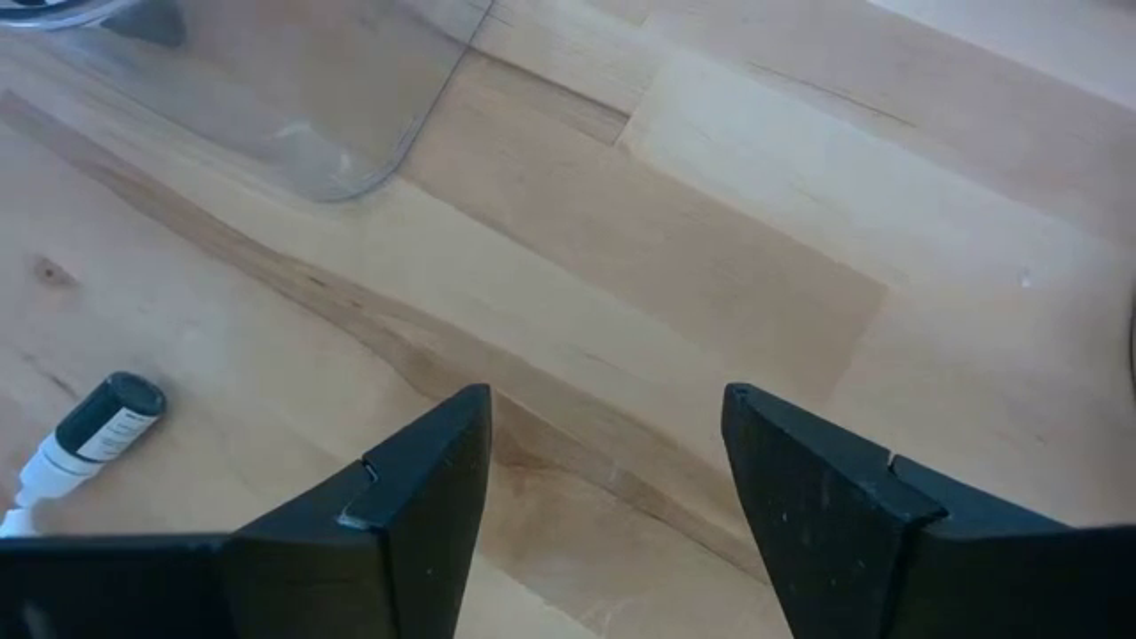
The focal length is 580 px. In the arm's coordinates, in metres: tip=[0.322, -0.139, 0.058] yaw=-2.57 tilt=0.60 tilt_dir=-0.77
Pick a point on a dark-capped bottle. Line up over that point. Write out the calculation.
Dark-capped bottle: pixel (89, 437)
Spot straight below the gripper: (636, 429)
Gap right in the picture ~ -0.164 m
Gap up in the picture ~ -0.004 m
Picture right, in the arm's axes = (cos(yaw), sin(yaw)) = (cos(-2.57), sin(-2.57)) = (-0.841, -0.541)
Picture up, in the arm's axes = (-sin(yaw), cos(yaw)) = (0.541, -0.841)
Move = gap right * picture right + gap up * picture up = -0.164 * (-0.841, -0.541) + (-0.004) * (0.541, -0.841) = (0.136, 0.092) m
Goal = tip + move = (0.322, -0.139) + (0.136, 0.092) = (0.458, -0.047) m
Distance to move = sqrt(0.136**2 + 0.092**2) = 0.164 m
Already lined up (within 0.02 m)? 0.164 >= 0.02, so no
